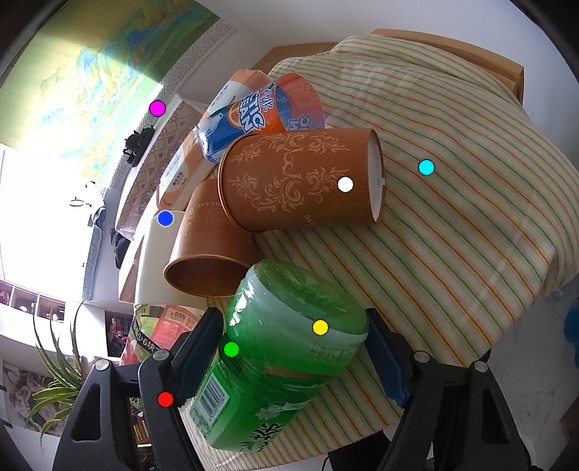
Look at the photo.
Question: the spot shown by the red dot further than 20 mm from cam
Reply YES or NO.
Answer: YES

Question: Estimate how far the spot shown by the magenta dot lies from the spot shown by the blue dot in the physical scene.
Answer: around 1506 mm

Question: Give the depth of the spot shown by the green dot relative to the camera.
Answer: around 91 mm

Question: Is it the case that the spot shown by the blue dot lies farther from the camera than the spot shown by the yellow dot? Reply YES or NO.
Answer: YES

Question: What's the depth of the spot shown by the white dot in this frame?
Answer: around 95 mm

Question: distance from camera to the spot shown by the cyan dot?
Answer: around 110 mm

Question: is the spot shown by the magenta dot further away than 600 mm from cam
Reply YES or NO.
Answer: YES

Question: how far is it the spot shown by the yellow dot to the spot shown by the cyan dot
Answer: around 110 mm

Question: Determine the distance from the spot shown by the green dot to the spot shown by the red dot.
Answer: around 43 mm

